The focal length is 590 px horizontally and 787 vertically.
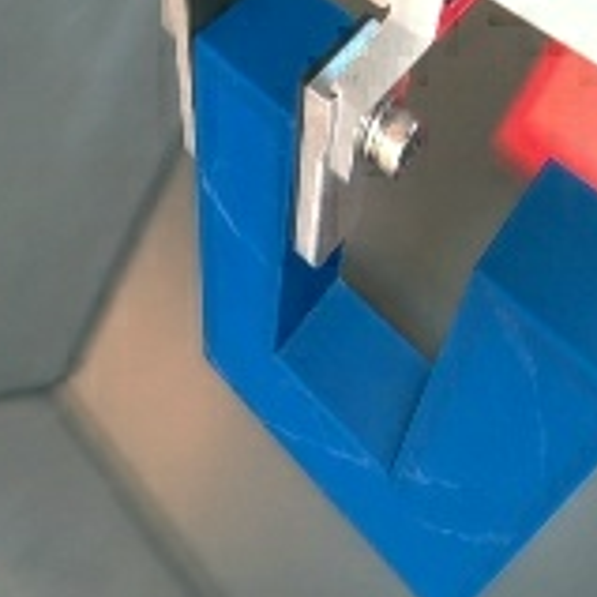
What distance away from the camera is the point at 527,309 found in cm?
10.5

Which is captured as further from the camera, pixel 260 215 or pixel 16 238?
pixel 16 238

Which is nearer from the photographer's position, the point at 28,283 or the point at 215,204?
the point at 215,204

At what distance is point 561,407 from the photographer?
0.110 metres

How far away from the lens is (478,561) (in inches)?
6.04

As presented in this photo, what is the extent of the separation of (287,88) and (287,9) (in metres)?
0.020

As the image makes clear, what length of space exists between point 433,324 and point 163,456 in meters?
0.240

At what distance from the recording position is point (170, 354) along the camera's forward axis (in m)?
0.495

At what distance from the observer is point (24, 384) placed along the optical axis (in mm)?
512

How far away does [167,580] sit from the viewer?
48.5 cm

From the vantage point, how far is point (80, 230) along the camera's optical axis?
48.6 centimetres

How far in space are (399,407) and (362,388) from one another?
0.036 ft

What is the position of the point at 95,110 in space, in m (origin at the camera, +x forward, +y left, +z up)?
(0.459, 0.164, 0.114)

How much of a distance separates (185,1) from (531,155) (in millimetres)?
283

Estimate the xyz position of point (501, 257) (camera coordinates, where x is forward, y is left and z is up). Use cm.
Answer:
(11.0, -3.6, 0.6)

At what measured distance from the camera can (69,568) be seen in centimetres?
47.0

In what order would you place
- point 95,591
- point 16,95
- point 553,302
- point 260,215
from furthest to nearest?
point 95,591
point 16,95
point 260,215
point 553,302

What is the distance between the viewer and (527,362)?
11.0 centimetres

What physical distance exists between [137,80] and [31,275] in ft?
0.511

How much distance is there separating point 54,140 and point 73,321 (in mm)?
123

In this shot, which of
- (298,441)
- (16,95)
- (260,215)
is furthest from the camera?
(16,95)

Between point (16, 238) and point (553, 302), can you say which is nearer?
point (553, 302)

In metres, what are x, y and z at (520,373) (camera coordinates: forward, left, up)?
(0.112, -0.040, -0.010)
